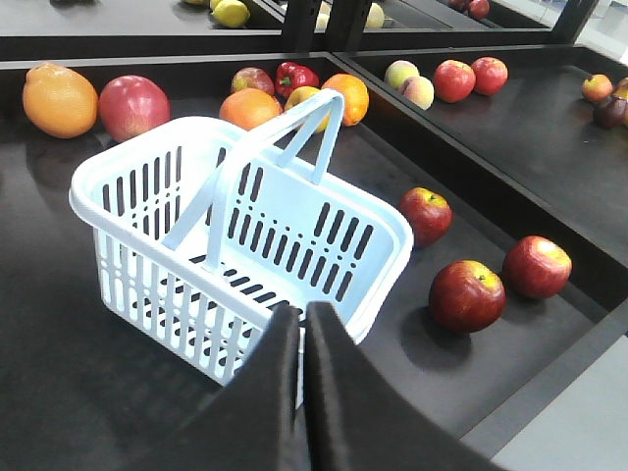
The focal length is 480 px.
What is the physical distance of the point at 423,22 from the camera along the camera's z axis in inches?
60.18

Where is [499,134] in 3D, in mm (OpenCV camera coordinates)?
(421, -174, 1036)

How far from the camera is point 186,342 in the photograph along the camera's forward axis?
42.7cm

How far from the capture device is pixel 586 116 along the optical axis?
1269 millimetres

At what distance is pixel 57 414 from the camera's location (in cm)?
38.6

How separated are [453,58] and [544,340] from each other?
2.666 ft

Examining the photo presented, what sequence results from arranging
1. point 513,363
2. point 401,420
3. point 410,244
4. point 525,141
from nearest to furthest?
point 401,420
point 410,244
point 513,363
point 525,141

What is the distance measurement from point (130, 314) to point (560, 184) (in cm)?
81.7

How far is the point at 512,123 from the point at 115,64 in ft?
2.783

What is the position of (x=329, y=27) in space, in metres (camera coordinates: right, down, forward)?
(0.057, -0.407, 1.045)

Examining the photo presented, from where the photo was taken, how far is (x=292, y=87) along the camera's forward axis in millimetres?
887

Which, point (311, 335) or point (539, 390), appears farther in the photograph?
point (539, 390)

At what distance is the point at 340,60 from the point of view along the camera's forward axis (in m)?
0.983

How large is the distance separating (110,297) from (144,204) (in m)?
0.095

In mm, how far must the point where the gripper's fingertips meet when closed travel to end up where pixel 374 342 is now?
421

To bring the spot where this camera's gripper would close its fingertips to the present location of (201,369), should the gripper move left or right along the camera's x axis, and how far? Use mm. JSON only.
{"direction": "left", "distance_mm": 90}

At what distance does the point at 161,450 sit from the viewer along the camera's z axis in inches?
2.41

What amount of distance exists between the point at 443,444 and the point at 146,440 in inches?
15.13

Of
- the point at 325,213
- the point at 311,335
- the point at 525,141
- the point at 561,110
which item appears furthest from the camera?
the point at 561,110

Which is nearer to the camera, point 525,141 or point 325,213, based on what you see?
point 325,213

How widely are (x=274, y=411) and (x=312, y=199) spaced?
1.386ft

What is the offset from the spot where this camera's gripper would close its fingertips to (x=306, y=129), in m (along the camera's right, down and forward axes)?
(0.004, -0.112, 0.333)

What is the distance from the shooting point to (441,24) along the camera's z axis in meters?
1.537

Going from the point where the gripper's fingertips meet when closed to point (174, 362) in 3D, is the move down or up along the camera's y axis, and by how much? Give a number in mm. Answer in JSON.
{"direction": "down", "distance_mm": 104}

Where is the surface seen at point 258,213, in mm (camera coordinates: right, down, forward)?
(-48, -3, 530)

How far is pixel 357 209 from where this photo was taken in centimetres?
46.9

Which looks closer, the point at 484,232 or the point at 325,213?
the point at 325,213
